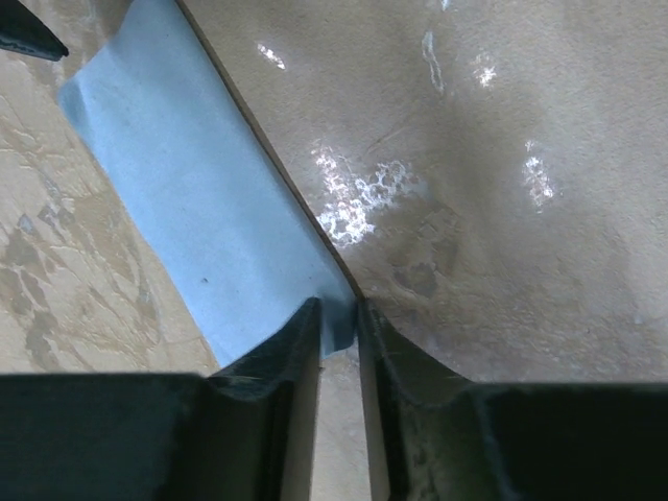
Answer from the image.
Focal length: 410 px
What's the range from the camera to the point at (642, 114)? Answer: 11.3 cm.
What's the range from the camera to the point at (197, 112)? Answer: 14.9 cm.
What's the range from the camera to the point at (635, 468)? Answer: 3.0 cm.
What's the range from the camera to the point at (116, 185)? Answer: 16.9 cm.
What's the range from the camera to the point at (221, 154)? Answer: 15.0 cm.
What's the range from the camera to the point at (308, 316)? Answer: 12.0 cm.
